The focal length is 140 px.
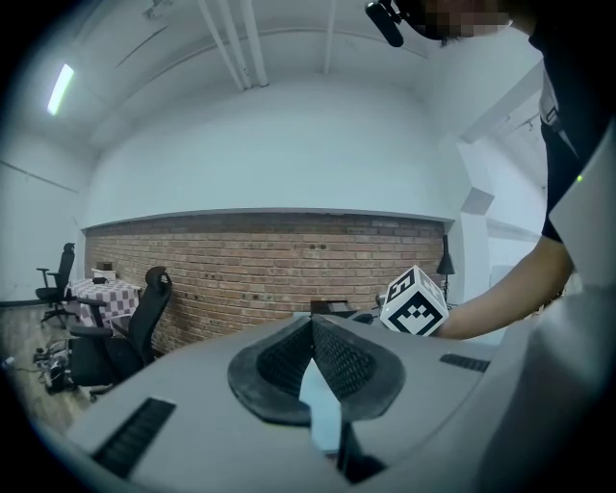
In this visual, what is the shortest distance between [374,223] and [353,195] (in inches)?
10.81

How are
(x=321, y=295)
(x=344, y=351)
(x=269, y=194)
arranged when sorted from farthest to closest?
(x=321, y=295)
(x=269, y=194)
(x=344, y=351)

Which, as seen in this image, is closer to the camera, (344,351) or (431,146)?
(344,351)

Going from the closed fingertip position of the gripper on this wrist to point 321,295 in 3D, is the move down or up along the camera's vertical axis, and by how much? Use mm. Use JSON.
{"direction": "down", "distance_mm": 282}

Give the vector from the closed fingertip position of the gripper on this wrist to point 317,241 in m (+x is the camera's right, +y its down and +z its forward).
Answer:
(0.040, -0.077, 0.856)

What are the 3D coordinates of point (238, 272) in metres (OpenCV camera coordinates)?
(-0.498, 0.190, 0.940)

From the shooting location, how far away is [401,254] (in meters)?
0.962

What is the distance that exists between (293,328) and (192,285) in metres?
1.252

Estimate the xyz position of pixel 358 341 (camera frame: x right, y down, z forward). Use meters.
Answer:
(0.025, 0.050, 0.064)

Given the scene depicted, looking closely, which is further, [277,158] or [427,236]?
[427,236]

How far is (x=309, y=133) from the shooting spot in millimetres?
899

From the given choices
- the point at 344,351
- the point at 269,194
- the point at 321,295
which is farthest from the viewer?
the point at 321,295

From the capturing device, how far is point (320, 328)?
93 millimetres

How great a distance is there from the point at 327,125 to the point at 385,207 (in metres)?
0.745

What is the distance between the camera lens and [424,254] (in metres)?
0.963

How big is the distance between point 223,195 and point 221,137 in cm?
55.0

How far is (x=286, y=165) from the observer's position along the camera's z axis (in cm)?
87.3

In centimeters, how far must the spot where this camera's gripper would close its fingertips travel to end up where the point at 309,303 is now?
88.4

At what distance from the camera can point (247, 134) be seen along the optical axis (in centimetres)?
89.5

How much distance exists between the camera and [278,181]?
33.94 inches

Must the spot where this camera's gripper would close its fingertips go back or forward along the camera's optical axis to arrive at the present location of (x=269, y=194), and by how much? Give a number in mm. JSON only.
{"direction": "forward", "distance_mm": 744}

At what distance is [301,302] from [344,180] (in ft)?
2.762

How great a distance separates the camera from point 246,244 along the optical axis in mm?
959

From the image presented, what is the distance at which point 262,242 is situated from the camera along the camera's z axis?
0.962 m

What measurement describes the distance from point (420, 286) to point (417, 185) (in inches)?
42.82

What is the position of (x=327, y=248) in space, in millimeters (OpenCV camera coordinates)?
(118, 28, 962)

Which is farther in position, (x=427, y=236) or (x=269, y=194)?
(x=427, y=236)
